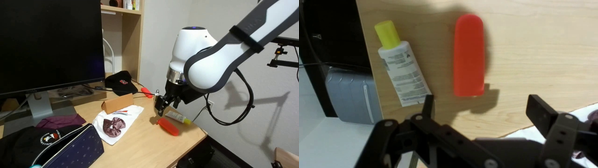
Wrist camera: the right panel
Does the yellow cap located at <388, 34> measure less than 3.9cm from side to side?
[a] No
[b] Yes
[b]
